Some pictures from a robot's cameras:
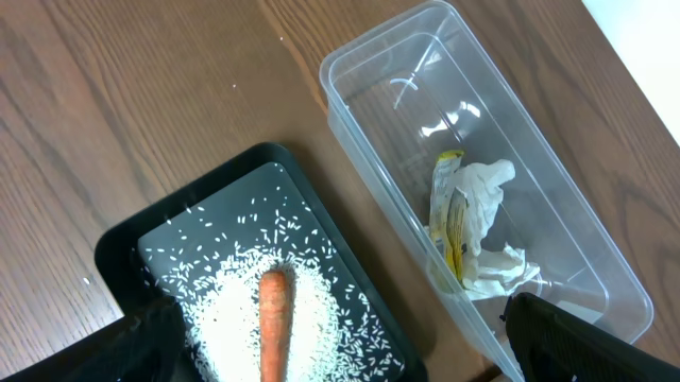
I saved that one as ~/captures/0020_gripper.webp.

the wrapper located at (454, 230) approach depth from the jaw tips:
178mm
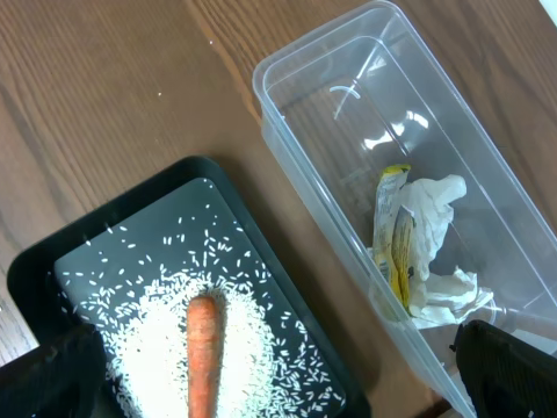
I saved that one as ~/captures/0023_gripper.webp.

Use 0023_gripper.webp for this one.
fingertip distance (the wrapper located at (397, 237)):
227mm
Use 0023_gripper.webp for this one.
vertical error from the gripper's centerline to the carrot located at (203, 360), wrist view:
down: 179mm
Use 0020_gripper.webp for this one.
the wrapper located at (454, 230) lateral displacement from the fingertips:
right: 96mm
